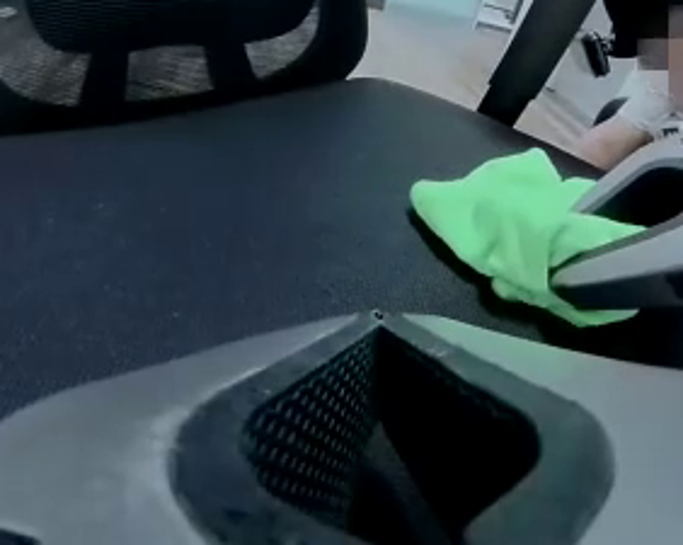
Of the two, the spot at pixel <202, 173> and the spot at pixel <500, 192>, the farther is the spot at pixel <202, 173>.
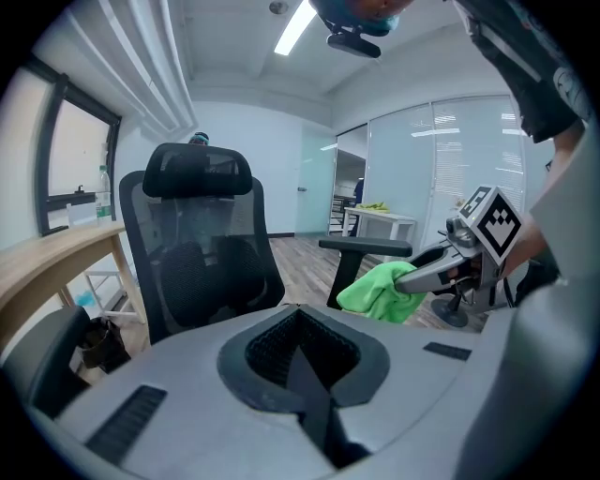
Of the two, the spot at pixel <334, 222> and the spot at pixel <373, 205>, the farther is the spot at pixel <334, 222>.
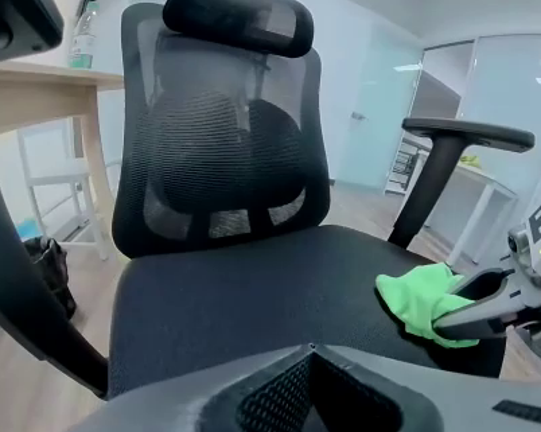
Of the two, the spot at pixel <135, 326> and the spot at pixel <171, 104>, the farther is the spot at pixel <171, 104>.
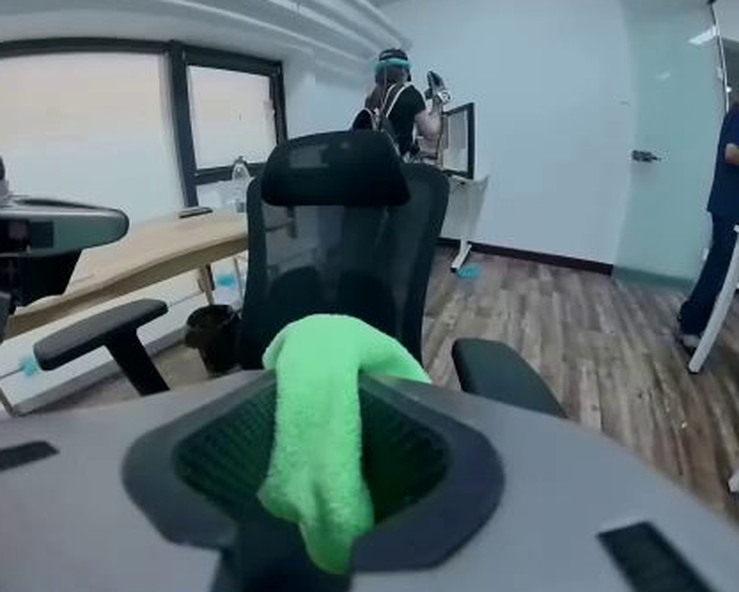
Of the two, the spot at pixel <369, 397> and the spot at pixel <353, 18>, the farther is the spot at pixel <353, 18>.
